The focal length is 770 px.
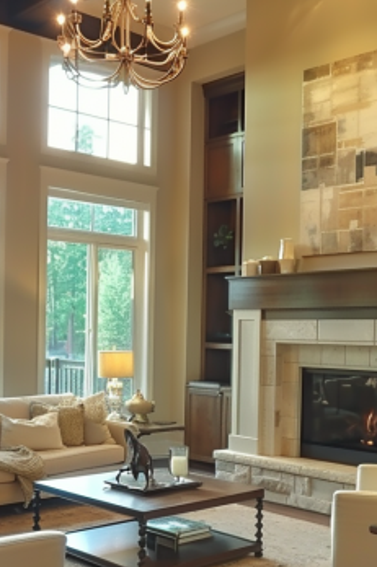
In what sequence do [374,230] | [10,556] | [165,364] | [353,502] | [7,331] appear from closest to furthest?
[10,556], [353,502], [374,230], [7,331], [165,364]

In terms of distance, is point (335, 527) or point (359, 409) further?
point (359, 409)

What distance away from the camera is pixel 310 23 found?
6580mm

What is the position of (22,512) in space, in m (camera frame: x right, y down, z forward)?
(-1.26, 1.74, 5.75)

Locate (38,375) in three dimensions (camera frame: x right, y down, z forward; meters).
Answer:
(-1.45, 0.90, 7.43)

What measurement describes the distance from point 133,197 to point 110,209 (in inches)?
10.8

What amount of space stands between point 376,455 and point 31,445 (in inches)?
108

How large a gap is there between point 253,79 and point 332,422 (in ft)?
10.4

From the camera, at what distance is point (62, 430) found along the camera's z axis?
6.38 m

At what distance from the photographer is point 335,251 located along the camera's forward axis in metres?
6.25

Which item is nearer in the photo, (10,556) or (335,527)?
(10,556)

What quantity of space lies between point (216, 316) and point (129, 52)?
4775 mm

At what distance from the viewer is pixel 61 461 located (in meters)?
5.90

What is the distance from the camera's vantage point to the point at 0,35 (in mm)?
7386

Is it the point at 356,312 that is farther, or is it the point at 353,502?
the point at 356,312

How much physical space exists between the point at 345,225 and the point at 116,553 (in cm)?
318

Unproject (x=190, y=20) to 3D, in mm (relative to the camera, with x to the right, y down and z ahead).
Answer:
(18, -2697, 8109)

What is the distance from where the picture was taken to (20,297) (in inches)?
289

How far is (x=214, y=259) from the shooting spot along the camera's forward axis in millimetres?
8669

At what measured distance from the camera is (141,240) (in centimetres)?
854

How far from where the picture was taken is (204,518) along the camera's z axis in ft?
18.7

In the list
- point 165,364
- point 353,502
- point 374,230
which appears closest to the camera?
point 353,502

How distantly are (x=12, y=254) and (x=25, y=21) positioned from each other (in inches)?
85.7
